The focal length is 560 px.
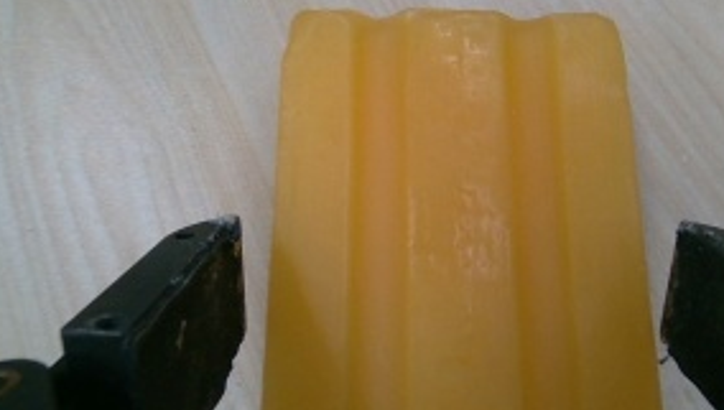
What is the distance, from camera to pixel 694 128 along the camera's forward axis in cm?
13.6

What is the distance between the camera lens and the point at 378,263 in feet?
0.338

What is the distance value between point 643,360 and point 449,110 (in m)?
0.059

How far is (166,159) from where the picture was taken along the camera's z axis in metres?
0.141

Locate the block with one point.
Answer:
(457, 283)

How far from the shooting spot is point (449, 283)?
101 millimetres

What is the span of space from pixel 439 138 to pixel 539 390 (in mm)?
50

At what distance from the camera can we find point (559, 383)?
9.7 centimetres

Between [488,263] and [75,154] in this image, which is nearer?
[488,263]

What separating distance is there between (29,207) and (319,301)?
3.32 inches

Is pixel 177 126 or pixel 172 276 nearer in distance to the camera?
pixel 172 276

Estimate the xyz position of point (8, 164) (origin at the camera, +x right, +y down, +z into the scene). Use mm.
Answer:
(-87, -10, 143)

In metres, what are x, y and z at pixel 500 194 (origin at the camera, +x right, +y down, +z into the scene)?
(0.027, -0.002, 0.105)

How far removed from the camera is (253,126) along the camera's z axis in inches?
5.60

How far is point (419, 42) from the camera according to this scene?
0.113m

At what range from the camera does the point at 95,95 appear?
14.6 centimetres

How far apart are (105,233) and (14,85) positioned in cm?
4.8

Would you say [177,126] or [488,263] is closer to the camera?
[488,263]
